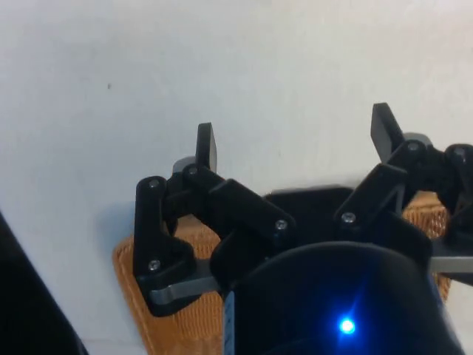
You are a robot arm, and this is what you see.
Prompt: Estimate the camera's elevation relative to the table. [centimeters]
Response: It's 40.4 centimeters up.

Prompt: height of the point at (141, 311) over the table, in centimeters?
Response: It's 5.9 centimeters up.

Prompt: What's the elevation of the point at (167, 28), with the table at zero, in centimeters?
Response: It's 0.0 centimeters up.

